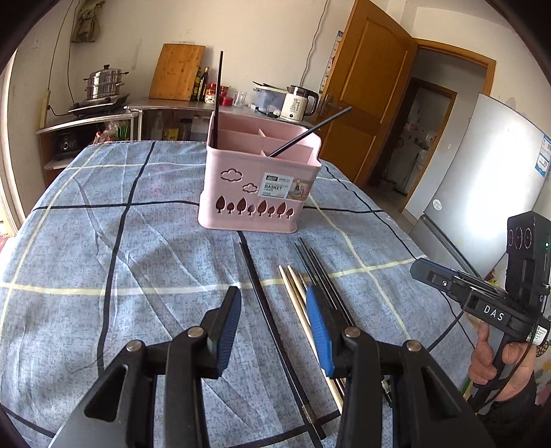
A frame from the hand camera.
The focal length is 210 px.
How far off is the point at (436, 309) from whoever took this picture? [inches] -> 10.3
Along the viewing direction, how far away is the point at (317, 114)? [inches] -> 50.9
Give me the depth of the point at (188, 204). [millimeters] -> 300
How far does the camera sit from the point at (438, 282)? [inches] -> 5.8
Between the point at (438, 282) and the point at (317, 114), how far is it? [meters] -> 1.468
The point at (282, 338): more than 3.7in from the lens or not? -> yes
